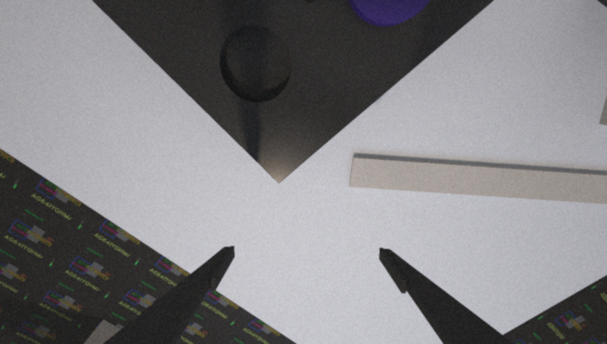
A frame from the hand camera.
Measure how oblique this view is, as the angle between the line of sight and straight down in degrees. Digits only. 21
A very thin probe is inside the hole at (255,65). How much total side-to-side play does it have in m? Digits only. 0.040
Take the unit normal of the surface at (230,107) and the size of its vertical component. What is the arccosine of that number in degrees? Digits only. 0
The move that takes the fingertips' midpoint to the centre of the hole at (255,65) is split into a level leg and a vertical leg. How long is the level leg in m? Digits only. 0.094
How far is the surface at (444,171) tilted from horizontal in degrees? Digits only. 0
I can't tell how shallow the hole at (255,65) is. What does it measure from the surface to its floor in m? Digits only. 0.010
